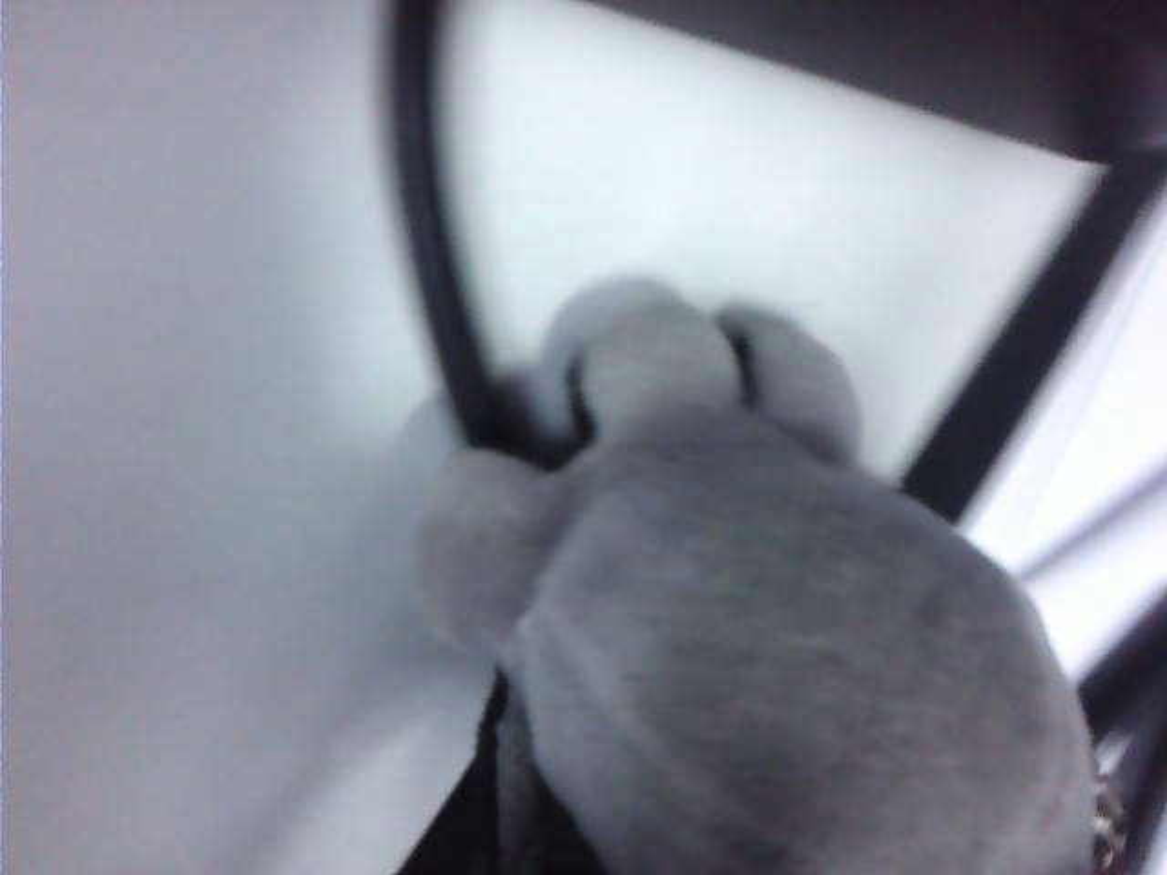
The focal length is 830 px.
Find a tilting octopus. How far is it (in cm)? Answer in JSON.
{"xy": [766, 638], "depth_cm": 7.1}
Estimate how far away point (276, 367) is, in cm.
10.4
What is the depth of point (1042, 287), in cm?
12.8
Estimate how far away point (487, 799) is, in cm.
8.6
